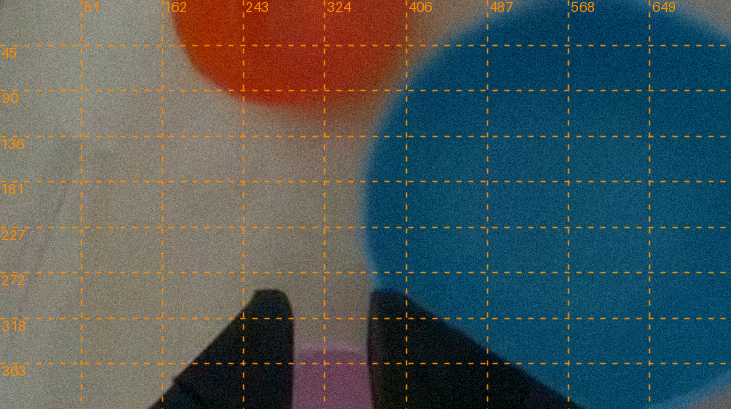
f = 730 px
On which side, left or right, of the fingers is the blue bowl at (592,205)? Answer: right
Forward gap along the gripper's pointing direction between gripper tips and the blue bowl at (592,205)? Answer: 7.3 inches
